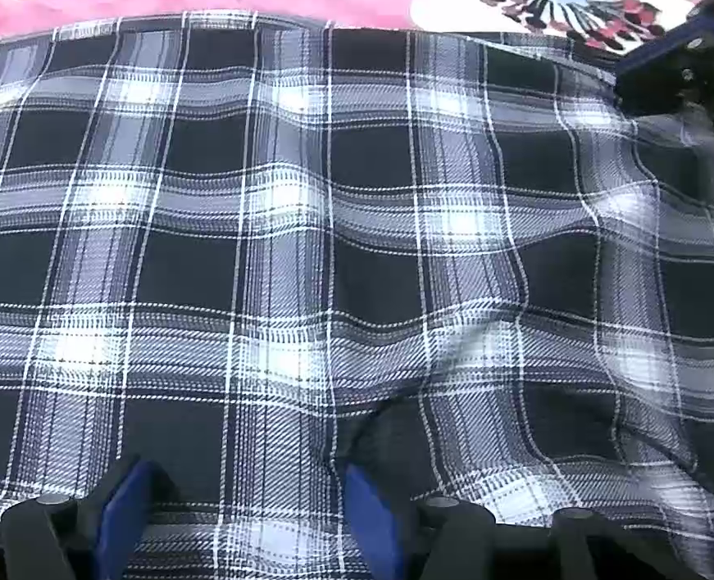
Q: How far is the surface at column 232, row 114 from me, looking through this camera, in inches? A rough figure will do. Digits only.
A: 8
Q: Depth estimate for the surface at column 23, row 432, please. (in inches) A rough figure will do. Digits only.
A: 6
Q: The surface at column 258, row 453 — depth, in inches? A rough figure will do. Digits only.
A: 6
